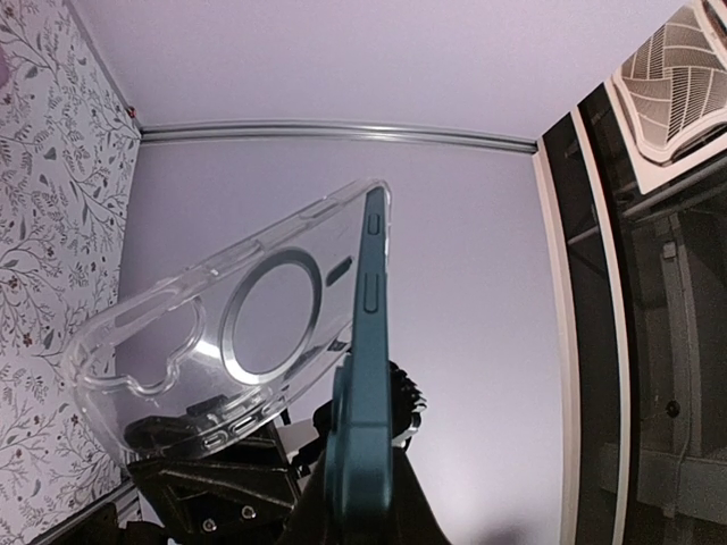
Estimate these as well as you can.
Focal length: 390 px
As seen in the photo, which lies farther from the camera: the spot at (381, 362) or the spot at (145, 199)? Reply in plain English.
Answer: Comparing the spot at (381, 362) with the spot at (145, 199), the object at greater depth is the spot at (145, 199).
How far does the spot at (42, 148) lie from the point of view of this shot? Reply in plain English.
Answer: The spot at (42, 148) lies at roughly 375 millimeters from the camera.
How much farther from the viewer is the spot at (582, 422) than the spot at (693, 196)? Reply in plain English.
Answer: Along the optical axis, the spot at (582, 422) is offset behind the spot at (693, 196) by 733 millimeters.
Next, the distance between the spot at (582, 422) and the spot at (381, 362). Reply in plain English.
Answer: The spot at (582, 422) and the spot at (381, 362) sit about 2831 millimeters from each other.
How far off is the spot at (693, 196) from the spot at (212, 39)? Reply in plain English.
Answer: The distance of the spot at (212, 39) from the spot at (693, 196) is about 2208 millimeters.
